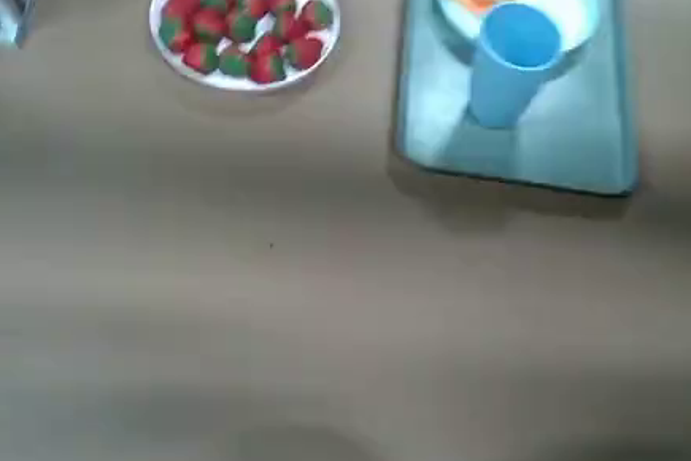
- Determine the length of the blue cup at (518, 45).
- Around 11.2 cm long.
